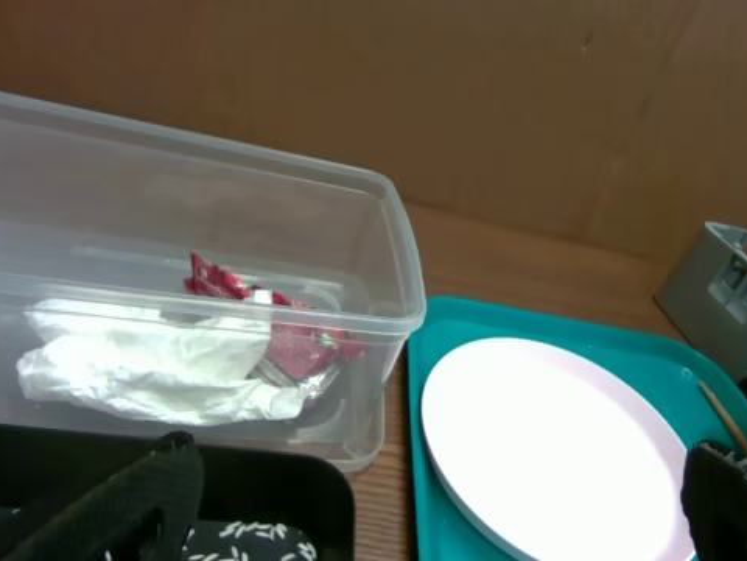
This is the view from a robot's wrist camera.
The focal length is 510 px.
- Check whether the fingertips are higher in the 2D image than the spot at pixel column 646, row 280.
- No.
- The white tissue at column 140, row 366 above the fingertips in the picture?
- Yes.
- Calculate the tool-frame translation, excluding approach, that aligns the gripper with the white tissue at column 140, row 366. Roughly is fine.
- 15 cm to the left and 7 cm down.
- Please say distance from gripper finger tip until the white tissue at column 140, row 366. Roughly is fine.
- About 21 cm.
